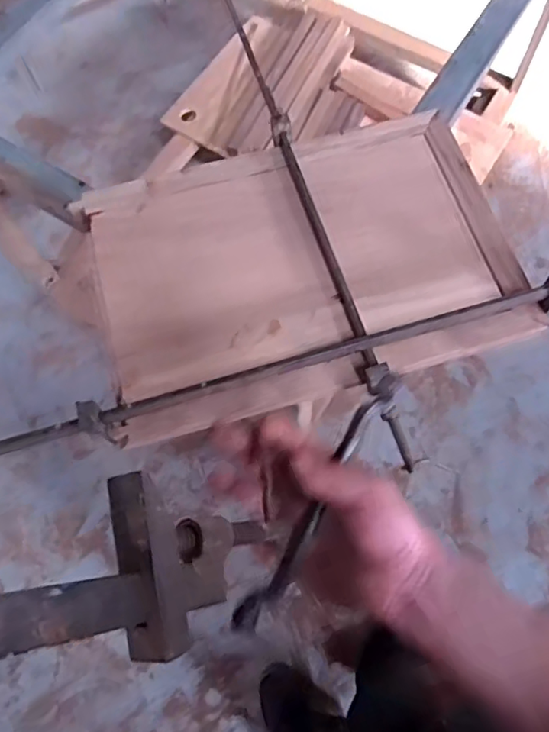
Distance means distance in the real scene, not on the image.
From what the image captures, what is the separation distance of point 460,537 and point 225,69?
131.2 cm

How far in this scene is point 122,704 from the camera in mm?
1224

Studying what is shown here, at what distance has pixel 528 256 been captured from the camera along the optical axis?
1.48 metres

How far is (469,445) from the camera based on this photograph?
4.323 ft

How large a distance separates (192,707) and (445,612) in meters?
1.07

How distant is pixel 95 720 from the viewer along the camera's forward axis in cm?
122.6

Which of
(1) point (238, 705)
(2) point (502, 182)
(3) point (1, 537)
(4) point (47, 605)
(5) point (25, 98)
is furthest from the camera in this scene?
(5) point (25, 98)

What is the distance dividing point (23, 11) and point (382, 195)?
0.66 metres

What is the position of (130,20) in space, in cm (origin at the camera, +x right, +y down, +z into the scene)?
(-44.4, -106.2, 174.3)

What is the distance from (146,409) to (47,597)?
0.39 metres

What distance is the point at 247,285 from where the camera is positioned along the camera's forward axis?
69.1 cm

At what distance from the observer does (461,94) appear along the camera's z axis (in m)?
0.79

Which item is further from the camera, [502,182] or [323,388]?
[502,182]

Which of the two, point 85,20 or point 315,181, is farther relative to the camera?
point 85,20

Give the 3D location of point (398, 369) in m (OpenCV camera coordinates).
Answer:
(0.141, 0.003, 0.642)

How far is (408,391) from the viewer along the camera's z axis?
1.39 m

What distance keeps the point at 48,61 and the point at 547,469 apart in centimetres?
185.4

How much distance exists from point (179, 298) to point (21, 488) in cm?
98.4

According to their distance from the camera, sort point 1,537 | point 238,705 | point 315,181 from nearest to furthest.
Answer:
1. point 315,181
2. point 238,705
3. point 1,537

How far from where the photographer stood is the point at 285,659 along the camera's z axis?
3.998 ft

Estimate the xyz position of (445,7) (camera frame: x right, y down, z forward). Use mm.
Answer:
(613, -1287, 2030)

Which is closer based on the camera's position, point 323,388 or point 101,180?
point 323,388

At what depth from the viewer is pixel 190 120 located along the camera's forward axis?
1.46 meters
